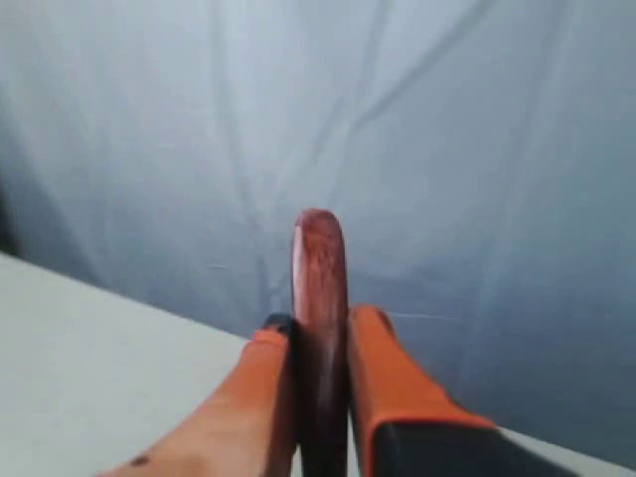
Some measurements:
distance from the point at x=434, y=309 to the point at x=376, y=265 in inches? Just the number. 3.0
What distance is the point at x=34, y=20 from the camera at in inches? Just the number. 21.7
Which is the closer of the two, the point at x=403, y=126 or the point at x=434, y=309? point at x=403, y=126
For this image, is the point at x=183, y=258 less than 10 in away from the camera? No.
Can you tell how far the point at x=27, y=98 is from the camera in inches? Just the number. 24.3
